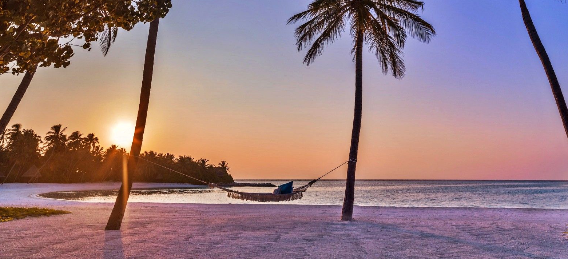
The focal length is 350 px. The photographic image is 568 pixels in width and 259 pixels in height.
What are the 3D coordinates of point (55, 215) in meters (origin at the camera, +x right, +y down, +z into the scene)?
(-5.50, 2.08, 8.82)

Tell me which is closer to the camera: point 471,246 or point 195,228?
point 471,246

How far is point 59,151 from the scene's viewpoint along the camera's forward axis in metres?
49.2

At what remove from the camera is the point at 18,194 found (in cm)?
2251

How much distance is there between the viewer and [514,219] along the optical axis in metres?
8.43

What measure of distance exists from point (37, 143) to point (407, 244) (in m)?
54.1

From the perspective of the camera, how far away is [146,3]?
3.46 meters

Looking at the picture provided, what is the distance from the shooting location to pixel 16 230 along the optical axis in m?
6.21

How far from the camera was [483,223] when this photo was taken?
7655 millimetres

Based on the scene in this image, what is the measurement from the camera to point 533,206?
2018 centimetres

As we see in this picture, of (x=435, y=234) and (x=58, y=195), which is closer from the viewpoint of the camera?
(x=435, y=234)

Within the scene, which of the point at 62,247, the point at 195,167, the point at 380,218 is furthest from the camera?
the point at 195,167

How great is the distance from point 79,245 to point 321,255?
3350 mm

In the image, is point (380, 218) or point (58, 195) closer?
point (380, 218)

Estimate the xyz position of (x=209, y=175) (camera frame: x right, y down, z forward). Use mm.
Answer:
(-14398, 9026, 69227)

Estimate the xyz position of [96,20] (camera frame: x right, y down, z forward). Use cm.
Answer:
(-164, -97, 315)

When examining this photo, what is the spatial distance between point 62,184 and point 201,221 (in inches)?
1756

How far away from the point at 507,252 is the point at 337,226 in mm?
3188

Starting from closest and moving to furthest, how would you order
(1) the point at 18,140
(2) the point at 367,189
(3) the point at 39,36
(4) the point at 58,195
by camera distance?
(3) the point at 39,36 → (4) the point at 58,195 → (1) the point at 18,140 → (2) the point at 367,189

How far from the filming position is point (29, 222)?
24.4ft

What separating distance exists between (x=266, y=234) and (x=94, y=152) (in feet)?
196

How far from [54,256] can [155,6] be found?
10.5 feet

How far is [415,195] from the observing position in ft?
112
